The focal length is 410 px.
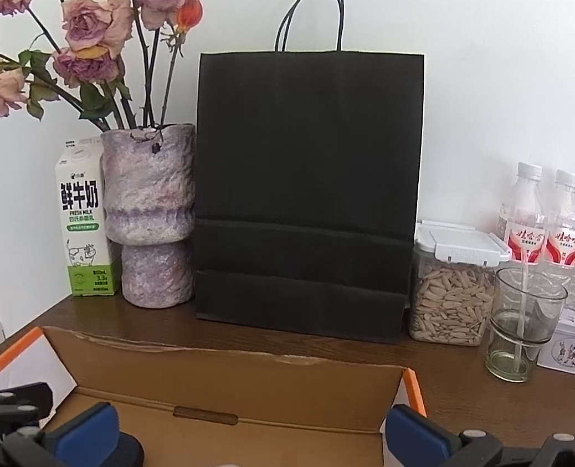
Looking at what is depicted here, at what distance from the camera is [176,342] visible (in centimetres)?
46.0

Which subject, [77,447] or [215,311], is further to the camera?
[215,311]

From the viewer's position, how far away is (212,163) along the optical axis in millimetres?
469

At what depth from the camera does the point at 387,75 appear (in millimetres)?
400

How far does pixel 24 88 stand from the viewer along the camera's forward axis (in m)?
0.42

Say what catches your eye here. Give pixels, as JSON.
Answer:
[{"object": "glass", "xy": [524, 330]}]

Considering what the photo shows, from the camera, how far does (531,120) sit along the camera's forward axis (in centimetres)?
47.4

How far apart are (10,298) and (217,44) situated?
2.216 ft

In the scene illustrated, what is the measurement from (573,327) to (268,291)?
0.38 m

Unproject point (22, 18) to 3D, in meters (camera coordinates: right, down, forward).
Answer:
(-0.463, -0.428, 0.570)

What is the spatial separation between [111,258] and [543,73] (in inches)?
26.15

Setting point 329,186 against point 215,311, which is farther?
point 215,311

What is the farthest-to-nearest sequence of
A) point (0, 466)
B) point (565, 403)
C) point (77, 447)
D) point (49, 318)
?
1. point (49, 318)
2. point (565, 403)
3. point (77, 447)
4. point (0, 466)

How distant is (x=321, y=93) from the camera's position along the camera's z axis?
43.0cm

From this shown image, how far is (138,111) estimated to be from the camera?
0.48 metres

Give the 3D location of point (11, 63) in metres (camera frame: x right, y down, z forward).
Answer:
(-0.323, -0.227, 0.390)

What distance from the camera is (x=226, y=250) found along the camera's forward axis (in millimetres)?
487

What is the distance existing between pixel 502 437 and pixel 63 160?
630mm
